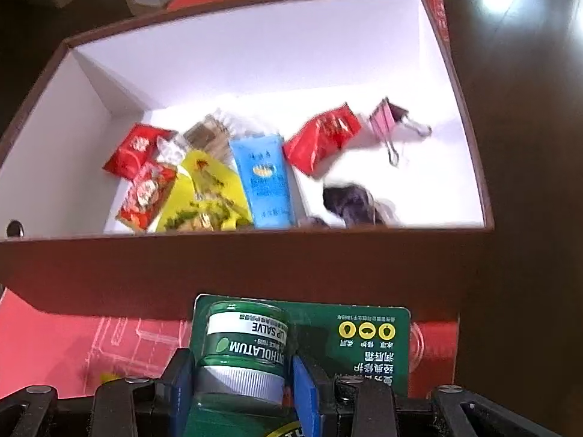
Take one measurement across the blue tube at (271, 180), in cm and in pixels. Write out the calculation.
Physical size ≈ 3.9 cm
Edge pixels: (242, 187), (290, 176)
Size in the image = √((290 - 242)² + (187 - 176)²) = 49 px
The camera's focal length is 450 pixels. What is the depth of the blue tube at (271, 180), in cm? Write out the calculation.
Depth = focal length × physical size / size in the image = 450 × 3.9 / 49 = 35.8 cm
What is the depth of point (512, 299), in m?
0.909
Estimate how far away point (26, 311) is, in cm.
38.3
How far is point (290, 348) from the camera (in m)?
0.141
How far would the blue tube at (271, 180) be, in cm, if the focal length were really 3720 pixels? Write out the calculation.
Depth = focal length × physical size / size in the image = 3720 × 3.9 / 49 = 296.1 cm
